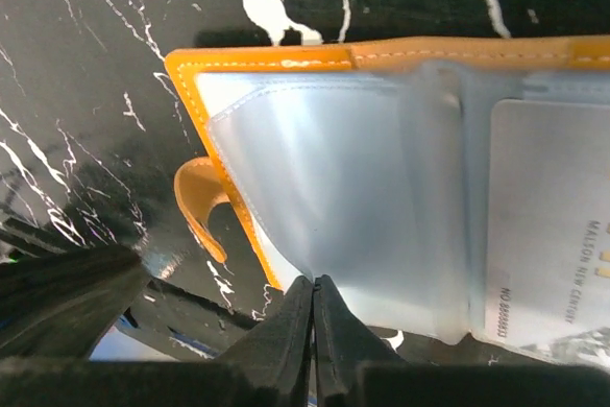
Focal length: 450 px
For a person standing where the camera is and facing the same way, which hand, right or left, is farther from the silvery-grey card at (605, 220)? left
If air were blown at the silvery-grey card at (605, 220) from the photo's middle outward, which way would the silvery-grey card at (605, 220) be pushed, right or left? right
